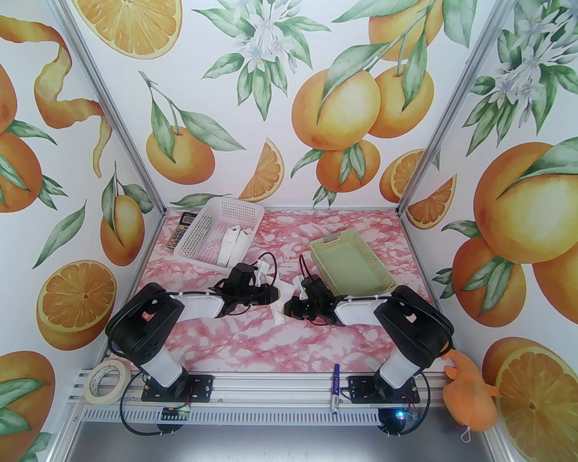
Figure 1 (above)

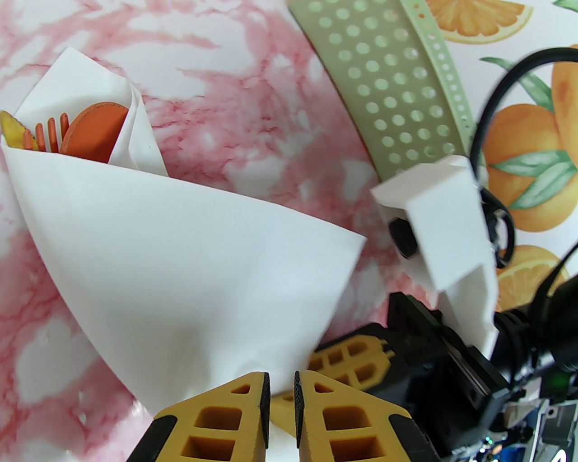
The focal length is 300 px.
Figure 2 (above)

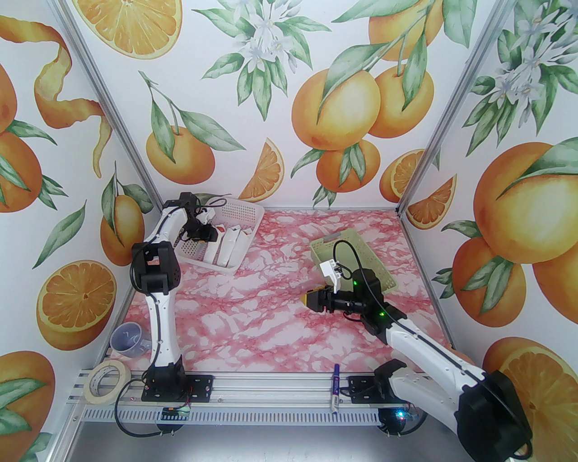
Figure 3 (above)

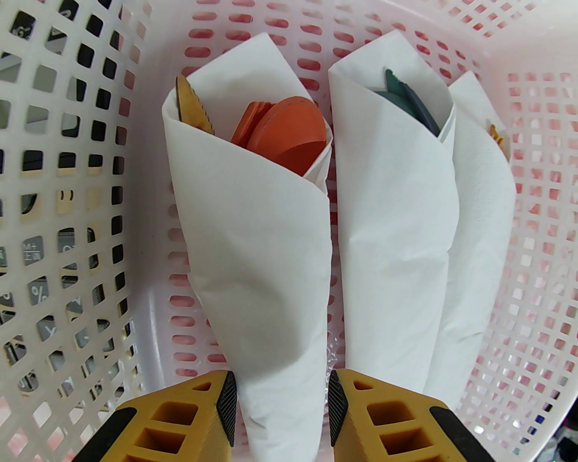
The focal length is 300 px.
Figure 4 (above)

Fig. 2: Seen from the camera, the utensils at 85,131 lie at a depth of 7.9 centimeters.
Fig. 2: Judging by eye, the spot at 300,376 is 8.4 centimeters from the camera.
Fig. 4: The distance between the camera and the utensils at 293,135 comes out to 8.5 centimeters.
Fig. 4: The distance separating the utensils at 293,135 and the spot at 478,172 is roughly 9.4 centimeters.
